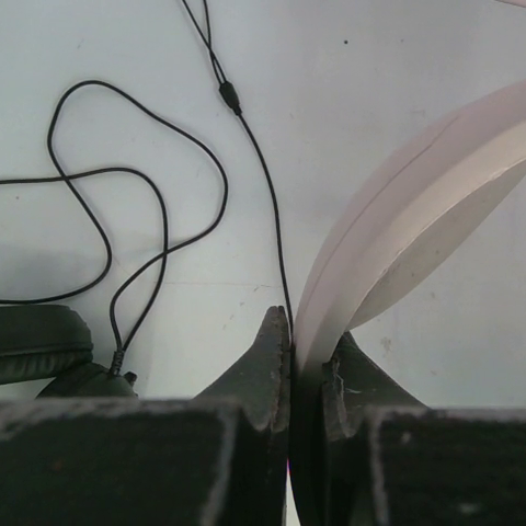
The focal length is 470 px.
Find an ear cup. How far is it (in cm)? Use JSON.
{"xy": [4, 344], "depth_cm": 31.1}
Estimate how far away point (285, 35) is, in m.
0.51
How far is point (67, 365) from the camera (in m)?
0.34
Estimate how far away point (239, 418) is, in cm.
4.0
